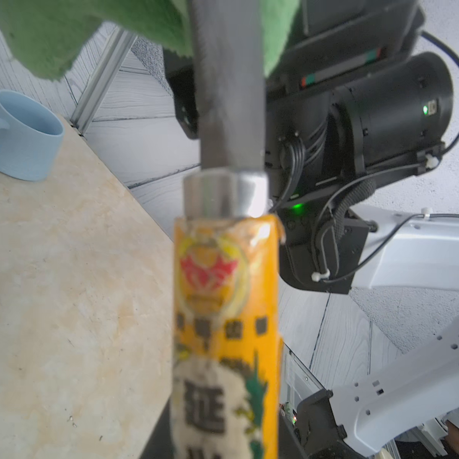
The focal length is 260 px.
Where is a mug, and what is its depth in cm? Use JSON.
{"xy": [23, 139], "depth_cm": 35.6}
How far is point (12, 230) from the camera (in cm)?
33.6
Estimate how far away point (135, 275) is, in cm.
44.8
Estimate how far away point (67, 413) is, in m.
0.26
